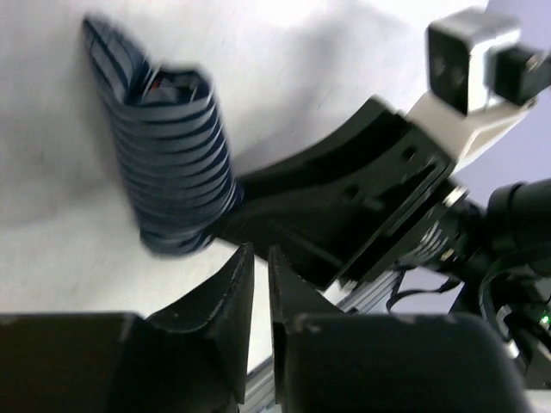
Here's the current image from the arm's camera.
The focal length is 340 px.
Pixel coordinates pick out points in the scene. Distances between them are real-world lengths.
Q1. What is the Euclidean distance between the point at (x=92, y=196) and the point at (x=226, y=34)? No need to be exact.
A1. approx. 0.11 m

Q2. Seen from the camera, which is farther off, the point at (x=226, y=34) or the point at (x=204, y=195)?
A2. the point at (x=226, y=34)

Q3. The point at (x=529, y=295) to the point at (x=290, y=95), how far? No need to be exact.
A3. approx. 0.21 m

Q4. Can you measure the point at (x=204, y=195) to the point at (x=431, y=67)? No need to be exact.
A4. approx. 0.14 m

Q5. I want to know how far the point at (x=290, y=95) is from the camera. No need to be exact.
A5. approx. 0.25 m

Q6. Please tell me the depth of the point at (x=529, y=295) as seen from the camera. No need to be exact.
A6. approx. 0.21 m

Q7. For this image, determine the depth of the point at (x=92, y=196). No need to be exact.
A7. approx. 0.17 m

